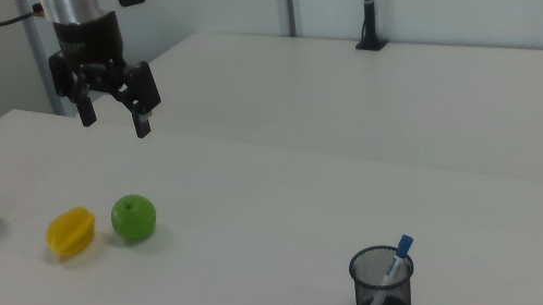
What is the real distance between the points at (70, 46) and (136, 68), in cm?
8.1
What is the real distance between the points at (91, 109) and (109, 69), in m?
0.108
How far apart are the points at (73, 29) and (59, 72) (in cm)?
10.3
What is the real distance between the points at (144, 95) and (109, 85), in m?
0.048
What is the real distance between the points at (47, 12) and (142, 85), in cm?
13.6
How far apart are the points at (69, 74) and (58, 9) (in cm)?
14.1
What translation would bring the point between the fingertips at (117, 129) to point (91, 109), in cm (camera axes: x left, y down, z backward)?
3.8, -2.8, -1.0
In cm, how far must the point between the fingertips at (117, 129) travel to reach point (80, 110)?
5.5
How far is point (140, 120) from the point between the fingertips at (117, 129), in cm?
5.8
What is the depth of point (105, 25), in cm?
78.8
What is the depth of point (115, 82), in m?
0.831
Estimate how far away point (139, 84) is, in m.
0.812
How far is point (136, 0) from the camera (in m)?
0.782
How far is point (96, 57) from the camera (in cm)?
79.8
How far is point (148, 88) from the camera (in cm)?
82.9
